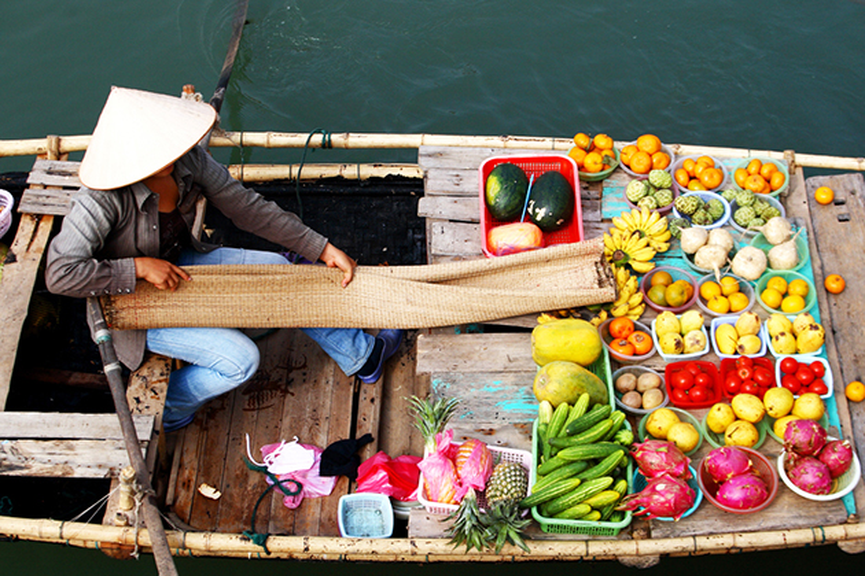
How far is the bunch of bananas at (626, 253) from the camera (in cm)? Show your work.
Endpoints: (603, 239), (656, 253)
Physical size ≈ 30.5 cm
Apparent size = √((656 - 603)² + (253 - 239)²) = 55 px
Focal length ≈ 640 px
Depth = focal length · physical size / apparent size = 640 · 30.5 / 55 = 354.9 cm
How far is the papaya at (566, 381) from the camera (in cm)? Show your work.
Endpoints: (533, 390), (606, 386)
Physical size ≈ 34.0 cm
Apparent size = √((606 - 533)² + (390 - 386)²) = 73 px
Depth = focal length · physical size / apparent size = 640 · 34.0 / 73 = 298.1 cm
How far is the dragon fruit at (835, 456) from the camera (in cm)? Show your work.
Endpoints: (821, 461), (849, 441)
Physical size ≈ 15.6 cm
Apparent size = √((849 - 821)² + (461 - 441)²) = 34 px
Depth = focal length · physical size / apparent size = 640 · 15.6 / 34 = 293.6 cm
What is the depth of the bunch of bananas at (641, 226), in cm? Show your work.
Endpoints: (613, 217), (667, 249)
Physical size ≈ 36.0 cm
Apparent size = √((667 - 613)² + (249 - 217)²) = 63 px
Depth = focal length · physical size / apparent size = 640 · 36.0 / 63 = 365.7 cm
